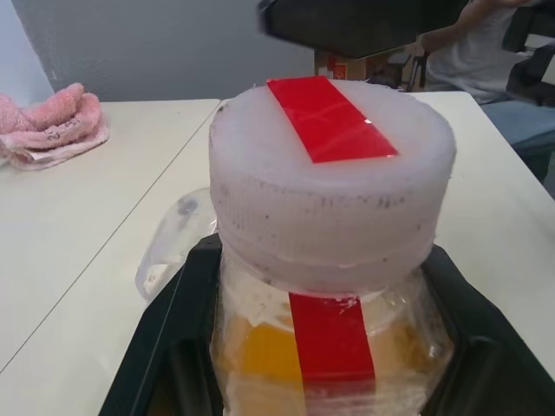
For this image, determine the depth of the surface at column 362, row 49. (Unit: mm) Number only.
86
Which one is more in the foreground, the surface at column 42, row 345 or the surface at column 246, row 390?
surface at column 246, row 390
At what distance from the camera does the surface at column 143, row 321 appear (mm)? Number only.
62
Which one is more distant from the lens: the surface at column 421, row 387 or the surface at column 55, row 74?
surface at column 55, row 74
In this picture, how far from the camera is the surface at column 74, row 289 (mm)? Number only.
273
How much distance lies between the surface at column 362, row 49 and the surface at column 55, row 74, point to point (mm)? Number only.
841
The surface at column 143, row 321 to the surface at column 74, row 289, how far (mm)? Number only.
256
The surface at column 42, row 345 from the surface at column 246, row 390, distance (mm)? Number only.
240
